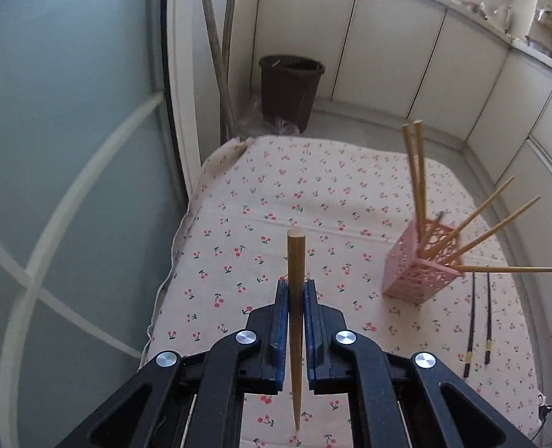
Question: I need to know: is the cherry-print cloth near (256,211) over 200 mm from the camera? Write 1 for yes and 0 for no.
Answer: 1

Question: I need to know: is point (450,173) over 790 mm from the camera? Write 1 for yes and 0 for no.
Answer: 0

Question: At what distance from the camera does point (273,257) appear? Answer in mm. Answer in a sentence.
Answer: Point (273,257) is at a depth of 351 mm.

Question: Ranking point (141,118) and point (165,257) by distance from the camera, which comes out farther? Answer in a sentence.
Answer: Seen from the camera, of point (141,118) and point (165,257) the further one is point (165,257).

